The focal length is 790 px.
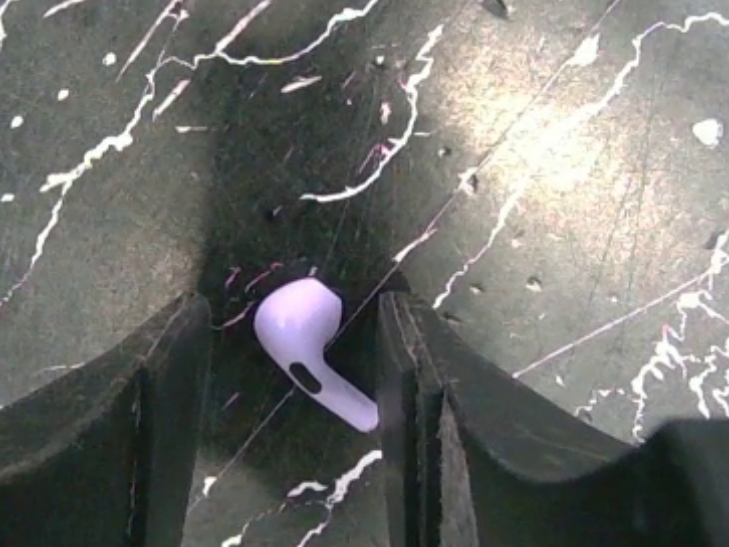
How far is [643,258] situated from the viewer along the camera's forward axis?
151 millimetres

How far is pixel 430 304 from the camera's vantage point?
154 mm

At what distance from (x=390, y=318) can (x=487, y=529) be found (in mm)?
71

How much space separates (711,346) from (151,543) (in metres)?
0.112

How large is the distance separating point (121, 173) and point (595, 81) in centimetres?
9.0

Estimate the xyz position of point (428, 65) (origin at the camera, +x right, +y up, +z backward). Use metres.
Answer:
(0.012, 0.038, -0.142)

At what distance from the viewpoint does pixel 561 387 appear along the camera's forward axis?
0.519 ft

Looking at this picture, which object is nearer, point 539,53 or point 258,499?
point 539,53

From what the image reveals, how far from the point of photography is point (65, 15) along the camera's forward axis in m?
0.140

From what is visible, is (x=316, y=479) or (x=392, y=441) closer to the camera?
(x=392, y=441)

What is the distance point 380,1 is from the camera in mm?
139

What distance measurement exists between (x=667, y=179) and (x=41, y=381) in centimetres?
12.8

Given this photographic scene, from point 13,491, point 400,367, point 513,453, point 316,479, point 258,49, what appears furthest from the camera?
point 316,479

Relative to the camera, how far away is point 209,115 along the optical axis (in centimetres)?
14.5

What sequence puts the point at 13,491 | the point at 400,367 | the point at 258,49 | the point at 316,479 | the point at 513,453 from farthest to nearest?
the point at 316,479
the point at 258,49
the point at 400,367
the point at 513,453
the point at 13,491

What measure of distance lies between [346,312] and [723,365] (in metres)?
0.074

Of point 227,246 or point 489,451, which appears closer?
point 489,451

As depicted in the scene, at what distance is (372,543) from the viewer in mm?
168

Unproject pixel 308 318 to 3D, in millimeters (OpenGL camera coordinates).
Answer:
(-11, -8, -152)

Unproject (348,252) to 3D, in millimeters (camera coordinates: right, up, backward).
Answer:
(-3, 4, -151)

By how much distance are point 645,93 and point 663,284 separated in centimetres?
3.6

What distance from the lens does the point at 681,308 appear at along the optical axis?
6.06 inches

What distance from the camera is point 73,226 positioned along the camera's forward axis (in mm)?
150
